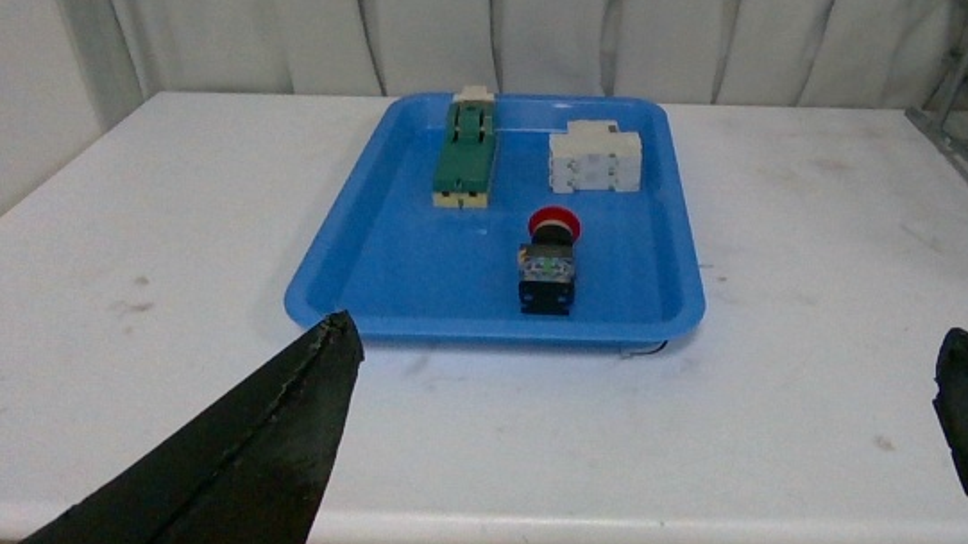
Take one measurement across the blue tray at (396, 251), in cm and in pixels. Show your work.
Real size: about 26.4 cm
Edges: (330, 211), (690, 229)
Apparent size = sqrt((690 - 330)^2 + (229 - 211)^2) = 360 px
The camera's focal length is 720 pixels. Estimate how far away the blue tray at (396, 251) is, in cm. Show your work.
Depth = focal length * real size / apparent size = 720 * 26.4 / 360 = 52.8 cm
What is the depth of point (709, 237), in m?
0.56
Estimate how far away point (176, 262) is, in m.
0.53
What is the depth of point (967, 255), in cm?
54.9
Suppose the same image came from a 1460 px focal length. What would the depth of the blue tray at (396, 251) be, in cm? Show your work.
Depth = focal length * real size / apparent size = 1460 * 26.4 / 360 = 107.1 cm
